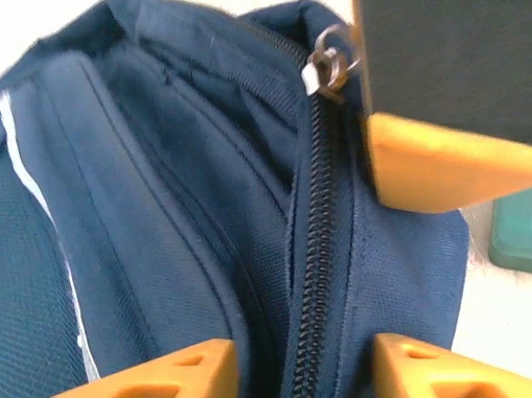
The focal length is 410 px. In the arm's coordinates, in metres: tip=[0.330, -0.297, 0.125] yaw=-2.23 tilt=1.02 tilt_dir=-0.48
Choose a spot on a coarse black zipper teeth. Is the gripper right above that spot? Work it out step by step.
Coarse black zipper teeth: at (307, 271)
Where the gripper would land: (301, 353)
Offset right in the image: about 0.007 m
Offset up in the image: about 0.012 m
Image right, in the arm's axes = (cos(yaw), sin(yaw)) = (cos(-2.23), sin(-2.23)) = (-0.612, -0.790)
Image up, in the arm's axes = (-sin(yaw), cos(yaw)) = (0.790, -0.612)
Move = offset right * image right + offset up * image up = 0.007 * (-0.612, -0.790) + 0.012 * (0.790, -0.612) = (0.005, -0.013) m
New position = tip + move = (0.330, -0.297) + (0.005, -0.013) = (0.335, -0.310) m
Distance to move = sqrt(0.005^2 + (-0.013)^2) = 0.014 m
Lined up (within 0.02 m)? 0.014 < 0.02, so yes
